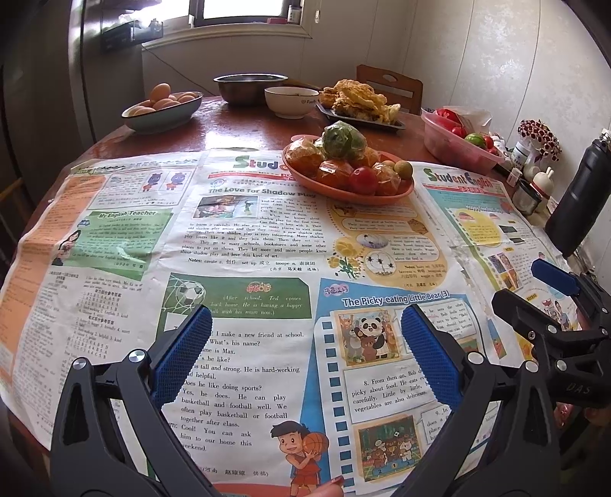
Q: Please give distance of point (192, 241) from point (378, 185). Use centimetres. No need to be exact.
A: Around 19 cm.
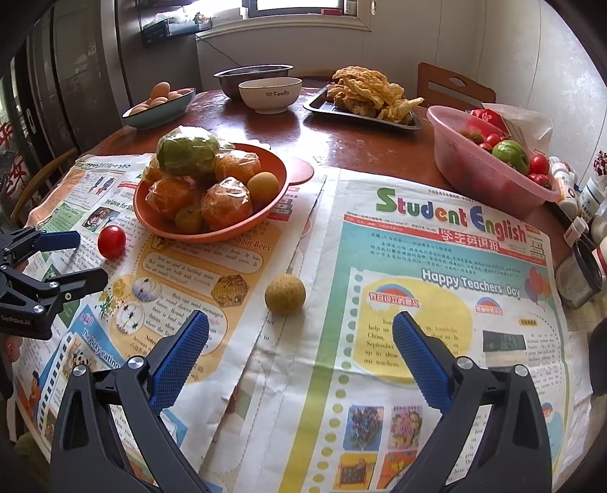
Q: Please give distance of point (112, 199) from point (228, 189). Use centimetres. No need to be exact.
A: Around 19 cm.
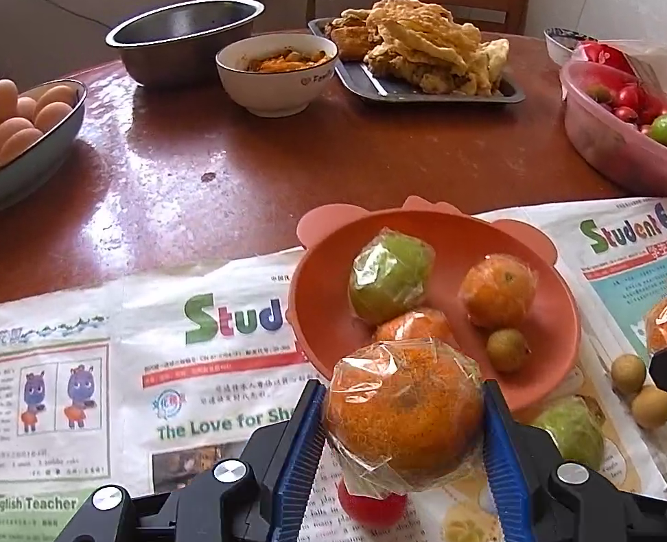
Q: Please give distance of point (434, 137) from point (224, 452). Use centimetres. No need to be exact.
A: Around 31 cm.
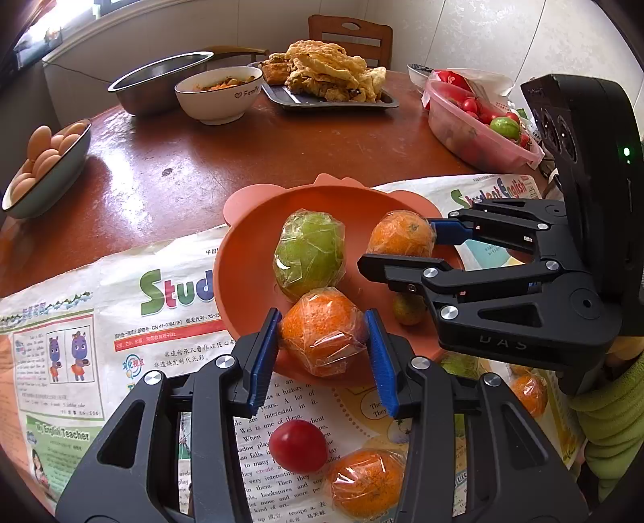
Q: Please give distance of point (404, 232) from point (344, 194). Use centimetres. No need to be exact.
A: Around 6 cm.
